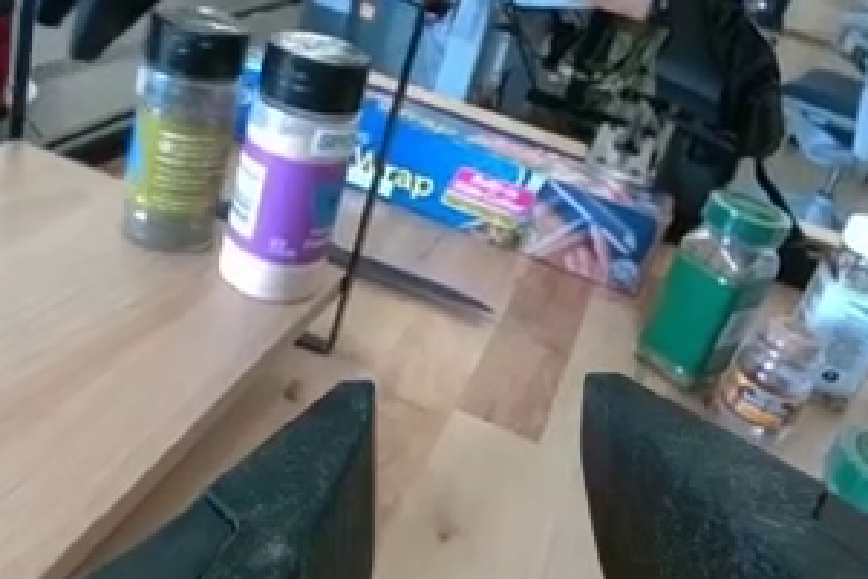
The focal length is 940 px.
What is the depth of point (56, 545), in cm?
26.6
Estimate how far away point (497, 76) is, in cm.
245.4
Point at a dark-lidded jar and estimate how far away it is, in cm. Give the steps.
Position in the image: (180, 131)
Endpoints: (162, 250), (204, 8)
Size in the image = sqrt((204 - 162)^2 + (250 - 8)^2) = 246 px
Physical size ≈ 11.2 cm
Distance = focal length * physical size / size in the image = 940 * 11.2 / 246 = 42.8 cm
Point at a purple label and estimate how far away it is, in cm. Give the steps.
Position in the image: (289, 174)
Endpoints: (231, 196), (336, 215)
Size in the image = sqrt((336 - 231)^2 + (215 - 196)^2) = 107 px
Physical size ≈ 4.6 cm
Distance = focal length * physical size / size in the image = 940 * 4.6 / 107 = 40.4 cm
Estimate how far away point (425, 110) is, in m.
0.68
